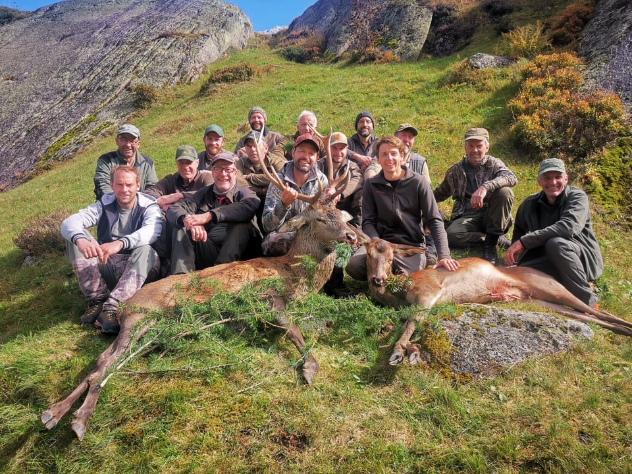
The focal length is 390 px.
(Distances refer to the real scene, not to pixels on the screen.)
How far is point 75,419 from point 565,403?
3.92 metres

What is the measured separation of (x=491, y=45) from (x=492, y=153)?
11.7m

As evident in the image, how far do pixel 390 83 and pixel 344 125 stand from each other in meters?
5.25

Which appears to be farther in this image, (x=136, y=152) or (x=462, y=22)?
(x=462, y=22)

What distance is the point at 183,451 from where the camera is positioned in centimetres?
297

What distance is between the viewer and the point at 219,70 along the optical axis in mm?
25125

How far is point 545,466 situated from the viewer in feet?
8.61

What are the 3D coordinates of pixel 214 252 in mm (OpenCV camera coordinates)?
(-1422, 216, 5398)

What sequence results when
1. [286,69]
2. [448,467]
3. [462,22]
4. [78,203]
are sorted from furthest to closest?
[286,69]
[462,22]
[78,203]
[448,467]

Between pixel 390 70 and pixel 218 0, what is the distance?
23.7 metres

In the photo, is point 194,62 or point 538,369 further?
point 194,62

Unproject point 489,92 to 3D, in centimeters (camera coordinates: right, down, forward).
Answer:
(590, -491, 1312)

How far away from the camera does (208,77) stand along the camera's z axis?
1037 inches

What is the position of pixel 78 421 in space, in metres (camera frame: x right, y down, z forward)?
(-1.89, 1.46, 3.06)

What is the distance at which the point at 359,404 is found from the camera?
3.31 metres

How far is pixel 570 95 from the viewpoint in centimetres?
1032

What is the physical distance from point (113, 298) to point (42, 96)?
90.6ft

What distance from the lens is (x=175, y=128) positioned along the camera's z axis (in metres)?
18.9

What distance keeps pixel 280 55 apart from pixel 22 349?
29.5 metres

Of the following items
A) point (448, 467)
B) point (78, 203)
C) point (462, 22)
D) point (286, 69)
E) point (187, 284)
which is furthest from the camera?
point (286, 69)

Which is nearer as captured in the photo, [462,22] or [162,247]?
[162,247]

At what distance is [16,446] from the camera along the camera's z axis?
3203mm

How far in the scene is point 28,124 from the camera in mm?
23672
